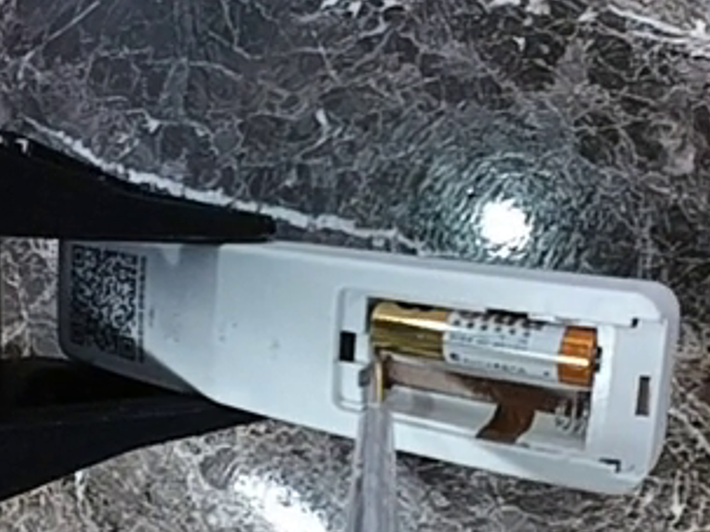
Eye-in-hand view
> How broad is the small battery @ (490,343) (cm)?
Something like 1.1 cm.
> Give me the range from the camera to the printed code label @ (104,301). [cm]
It's about 18.5 cm away.
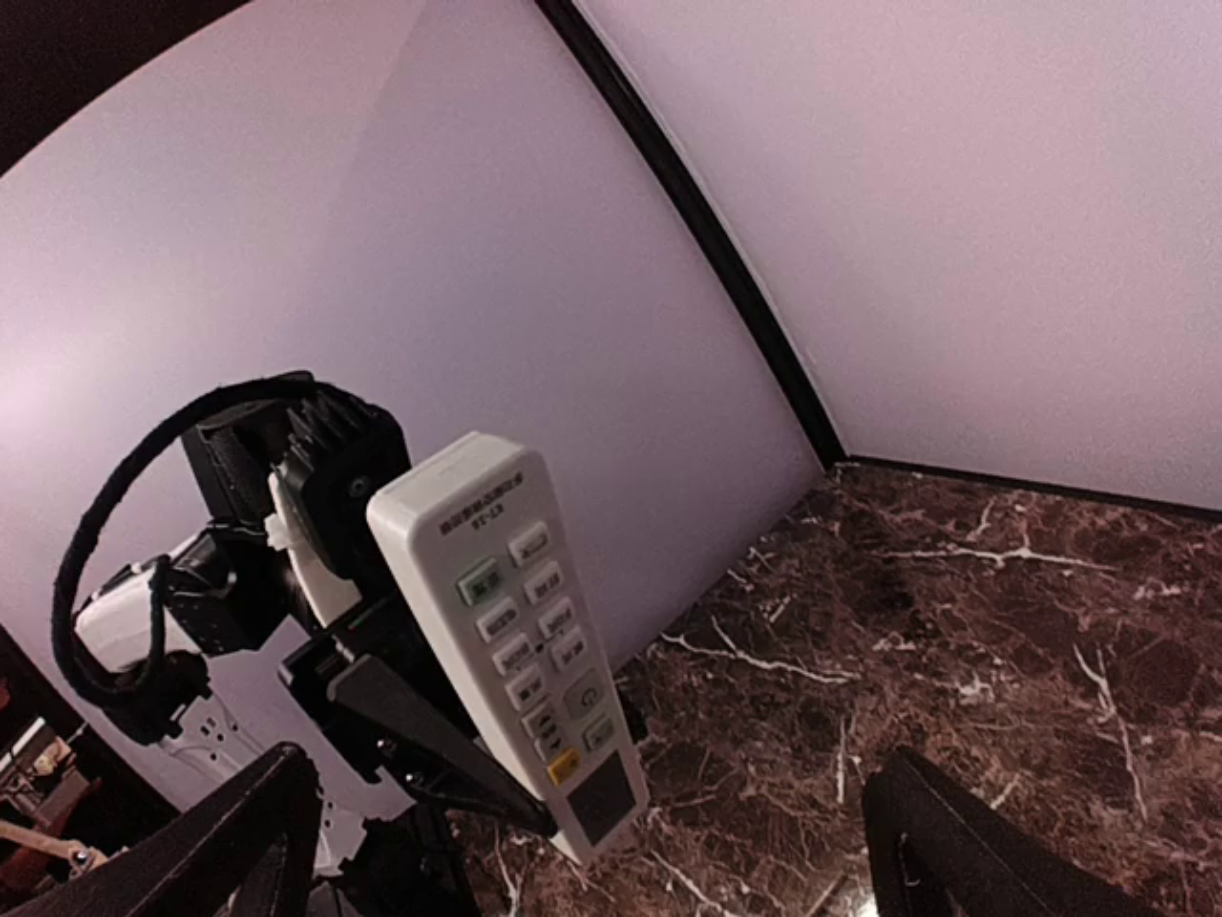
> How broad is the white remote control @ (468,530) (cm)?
Something like 3.6 cm.
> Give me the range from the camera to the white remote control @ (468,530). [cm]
It's about 12.7 cm away.
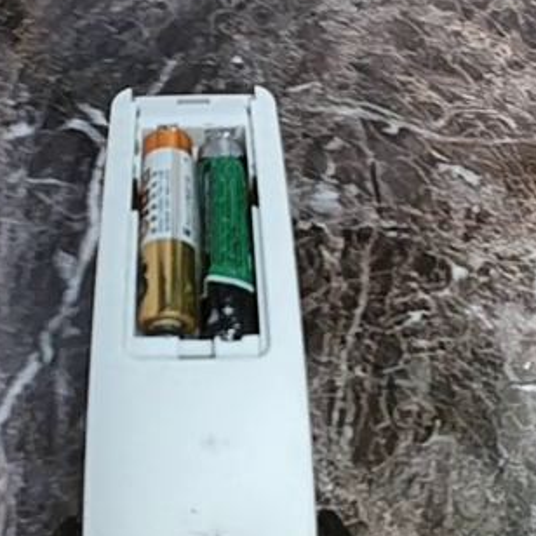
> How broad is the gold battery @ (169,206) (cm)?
Something like 1.0 cm.
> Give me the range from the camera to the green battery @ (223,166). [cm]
It's about 11.7 cm away.
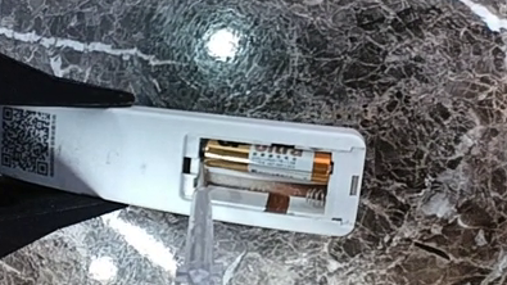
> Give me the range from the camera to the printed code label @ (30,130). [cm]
It's about 16.7 cm away.
